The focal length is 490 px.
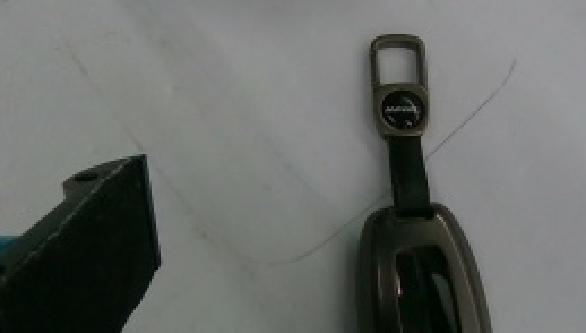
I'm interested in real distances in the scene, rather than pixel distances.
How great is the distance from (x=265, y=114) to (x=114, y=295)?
0.114 m

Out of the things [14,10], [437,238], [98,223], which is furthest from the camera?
[14,10]

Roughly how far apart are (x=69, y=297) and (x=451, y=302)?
11.7 cm

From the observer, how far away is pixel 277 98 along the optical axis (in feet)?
0.617

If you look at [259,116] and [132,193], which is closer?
[132,193]

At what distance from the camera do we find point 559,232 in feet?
0.561

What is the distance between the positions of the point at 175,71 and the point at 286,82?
0.043 meters

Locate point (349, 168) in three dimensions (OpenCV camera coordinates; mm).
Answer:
(21, 1, 180)

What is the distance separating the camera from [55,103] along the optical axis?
192 mm

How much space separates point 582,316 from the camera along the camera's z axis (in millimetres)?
164

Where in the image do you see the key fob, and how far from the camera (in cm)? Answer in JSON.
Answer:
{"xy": [421, 309], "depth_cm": 15.1}

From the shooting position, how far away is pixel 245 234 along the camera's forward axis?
17.7 centimetres

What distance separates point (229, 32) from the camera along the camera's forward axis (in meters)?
0.196

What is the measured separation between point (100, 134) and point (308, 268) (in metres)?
0.091

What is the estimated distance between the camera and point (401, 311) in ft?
0.496

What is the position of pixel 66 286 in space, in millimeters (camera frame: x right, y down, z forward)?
(-31, 16, 70)

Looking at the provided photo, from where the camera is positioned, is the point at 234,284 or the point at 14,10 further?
the point at 14,10

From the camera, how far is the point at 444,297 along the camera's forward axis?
152mm
